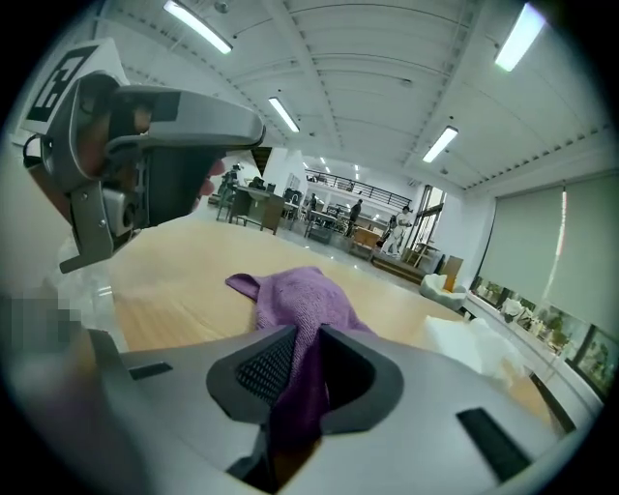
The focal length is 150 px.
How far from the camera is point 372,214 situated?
16.262 ft

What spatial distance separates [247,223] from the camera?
9.505 ft

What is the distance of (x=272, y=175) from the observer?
4616mm

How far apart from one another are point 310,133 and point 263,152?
2480mm

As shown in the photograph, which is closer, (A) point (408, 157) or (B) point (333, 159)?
(A) point (408, 157)

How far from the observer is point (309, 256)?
44.9cm

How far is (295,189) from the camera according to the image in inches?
191.33

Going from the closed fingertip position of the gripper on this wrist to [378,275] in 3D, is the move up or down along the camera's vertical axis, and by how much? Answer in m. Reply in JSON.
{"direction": "down", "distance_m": 0.403}

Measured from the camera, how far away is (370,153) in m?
3.451

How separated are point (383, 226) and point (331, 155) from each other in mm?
3008

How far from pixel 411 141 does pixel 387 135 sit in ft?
1.763

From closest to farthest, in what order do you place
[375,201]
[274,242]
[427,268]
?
[274,242] < [427,268] < [375,201]

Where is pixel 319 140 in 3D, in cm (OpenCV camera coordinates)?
(29.6, -330.5, 370.4)

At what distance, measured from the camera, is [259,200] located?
93.43 inches

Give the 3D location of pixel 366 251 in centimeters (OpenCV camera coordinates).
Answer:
(154.9, 0.0, 385.4)

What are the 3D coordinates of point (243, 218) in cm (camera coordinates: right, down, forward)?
(-125.0, -63.8, 256.7)

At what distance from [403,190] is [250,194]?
521.4 cm

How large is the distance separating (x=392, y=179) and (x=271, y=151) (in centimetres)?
446.5

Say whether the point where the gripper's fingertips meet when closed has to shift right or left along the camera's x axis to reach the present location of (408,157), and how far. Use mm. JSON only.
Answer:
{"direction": "right", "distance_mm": 2392}

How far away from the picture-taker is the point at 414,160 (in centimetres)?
276.4

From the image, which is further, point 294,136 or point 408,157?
point 294,136

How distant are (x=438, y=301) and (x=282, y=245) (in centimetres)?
271.7

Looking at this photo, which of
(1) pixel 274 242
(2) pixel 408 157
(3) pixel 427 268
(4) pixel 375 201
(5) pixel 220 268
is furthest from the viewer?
(4) pixel 375 201

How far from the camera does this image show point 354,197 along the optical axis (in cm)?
477.7

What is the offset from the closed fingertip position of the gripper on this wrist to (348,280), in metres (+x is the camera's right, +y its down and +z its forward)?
(0.102, 0.018, 0.238)

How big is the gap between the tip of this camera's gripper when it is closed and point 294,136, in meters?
5.235
